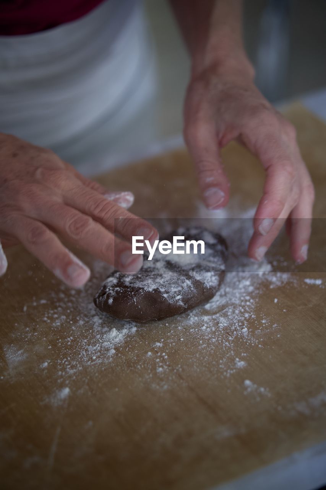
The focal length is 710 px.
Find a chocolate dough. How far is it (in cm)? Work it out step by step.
Pixel: (166, 281)
Edges: (102, 311), (226, 253)
Size in the image = √((226 - 102)² + (311 - 253)²) = 137 px
True size ≈ 12.5 cm
Depth = focal length · true size / size in the image = 710 · 12.5 / 137 = 64.8 cm
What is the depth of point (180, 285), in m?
0.65
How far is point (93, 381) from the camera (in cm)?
60.8
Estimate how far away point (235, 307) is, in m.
0.66
